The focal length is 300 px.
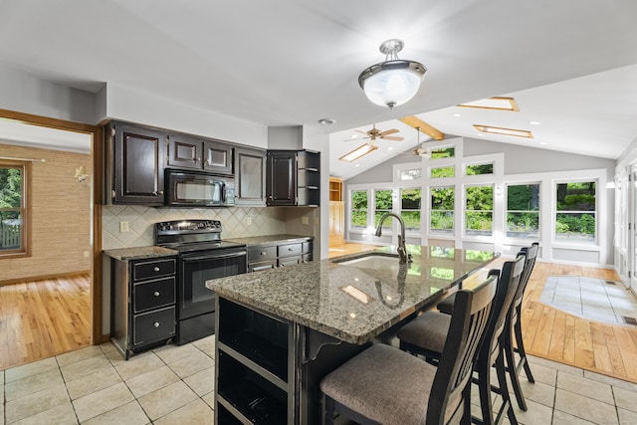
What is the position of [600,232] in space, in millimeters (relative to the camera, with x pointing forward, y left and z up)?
(6363, -6010, -424)

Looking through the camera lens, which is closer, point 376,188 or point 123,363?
point 123,363

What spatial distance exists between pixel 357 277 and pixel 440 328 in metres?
0.51

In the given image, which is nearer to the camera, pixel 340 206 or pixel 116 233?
pixel 116 233

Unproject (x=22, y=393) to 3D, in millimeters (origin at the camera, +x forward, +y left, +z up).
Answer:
(2088, 2069, -1266)

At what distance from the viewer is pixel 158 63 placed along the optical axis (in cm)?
223

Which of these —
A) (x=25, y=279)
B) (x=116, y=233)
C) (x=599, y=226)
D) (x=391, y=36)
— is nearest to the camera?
(x=391, y=36)

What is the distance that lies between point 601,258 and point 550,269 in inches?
45.7

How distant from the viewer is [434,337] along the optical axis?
1.54 meters

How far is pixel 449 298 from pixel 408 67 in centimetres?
153

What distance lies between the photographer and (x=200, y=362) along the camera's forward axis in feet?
8.31

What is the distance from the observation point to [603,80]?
272 centimetres

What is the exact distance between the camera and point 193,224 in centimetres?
343

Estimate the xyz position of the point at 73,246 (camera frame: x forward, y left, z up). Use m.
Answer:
(5.46, 4.48, -0.62)

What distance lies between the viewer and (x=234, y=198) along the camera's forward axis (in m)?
3.51

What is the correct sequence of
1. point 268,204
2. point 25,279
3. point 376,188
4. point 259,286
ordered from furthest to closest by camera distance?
point 376,188 > point 25,279 > point 268,204 > point 259,286

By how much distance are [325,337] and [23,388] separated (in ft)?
8.34

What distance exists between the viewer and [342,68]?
2.27m

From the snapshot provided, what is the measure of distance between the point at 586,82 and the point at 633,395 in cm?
267

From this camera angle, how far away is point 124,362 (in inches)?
99.3

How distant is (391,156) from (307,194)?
619 centimetres

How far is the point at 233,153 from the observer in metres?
3.54
